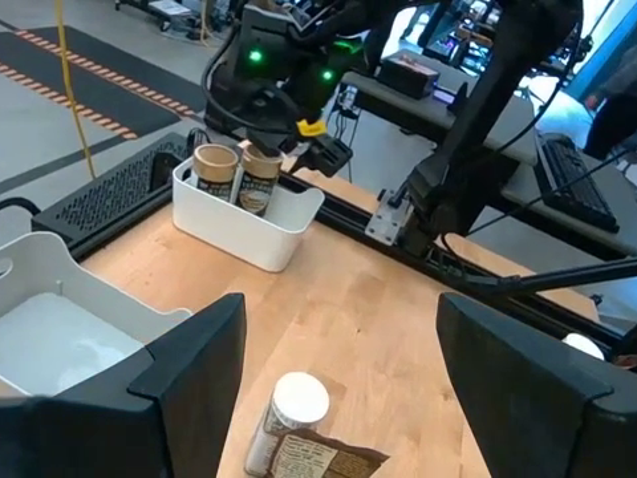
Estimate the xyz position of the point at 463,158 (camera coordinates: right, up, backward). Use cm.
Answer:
(20.9, 11.6, -63.3)

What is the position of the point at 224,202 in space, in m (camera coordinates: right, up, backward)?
(-0.121, 0.047, -0.550)

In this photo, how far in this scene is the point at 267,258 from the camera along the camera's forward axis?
0.579 meters

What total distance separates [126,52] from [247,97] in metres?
3.392

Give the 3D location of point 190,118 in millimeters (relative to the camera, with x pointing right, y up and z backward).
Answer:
(-824, 770, -2725)

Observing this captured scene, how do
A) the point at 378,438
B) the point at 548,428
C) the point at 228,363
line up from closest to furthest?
the point at 548,428 → the point at 228,363 → the point at 378,438

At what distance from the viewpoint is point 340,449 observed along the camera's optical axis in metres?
0.307

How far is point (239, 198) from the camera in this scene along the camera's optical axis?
0.618 metres

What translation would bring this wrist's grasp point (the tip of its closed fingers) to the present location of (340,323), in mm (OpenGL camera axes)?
(23, -90, -456)

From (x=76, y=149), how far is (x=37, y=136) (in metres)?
0.202

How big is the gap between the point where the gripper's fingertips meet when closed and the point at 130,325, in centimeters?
38.7

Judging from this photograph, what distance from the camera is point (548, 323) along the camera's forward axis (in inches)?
27.36

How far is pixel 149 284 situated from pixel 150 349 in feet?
1.548

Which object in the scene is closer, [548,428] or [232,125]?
[548,428]

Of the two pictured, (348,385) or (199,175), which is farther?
(199,175)

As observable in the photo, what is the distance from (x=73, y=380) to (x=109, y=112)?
8.157 feet

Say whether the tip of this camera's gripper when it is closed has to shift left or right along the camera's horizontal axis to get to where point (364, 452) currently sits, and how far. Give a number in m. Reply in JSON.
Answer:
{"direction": "right", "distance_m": 0.027}

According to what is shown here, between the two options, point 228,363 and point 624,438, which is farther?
point 228,363

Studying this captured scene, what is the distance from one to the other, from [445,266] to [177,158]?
47.4 centimetres

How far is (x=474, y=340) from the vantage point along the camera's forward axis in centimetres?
8.8

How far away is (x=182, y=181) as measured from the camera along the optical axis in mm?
606

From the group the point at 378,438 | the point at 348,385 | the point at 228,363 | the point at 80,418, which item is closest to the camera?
the point at 80,418

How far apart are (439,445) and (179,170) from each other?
0.467 metres

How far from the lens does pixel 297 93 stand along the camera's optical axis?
19.70 inches

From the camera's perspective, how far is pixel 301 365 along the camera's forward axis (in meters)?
0.492

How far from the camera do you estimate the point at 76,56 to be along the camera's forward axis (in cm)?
294.5

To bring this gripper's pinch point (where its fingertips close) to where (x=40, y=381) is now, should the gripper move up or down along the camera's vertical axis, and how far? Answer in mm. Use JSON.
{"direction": "down", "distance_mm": 110}
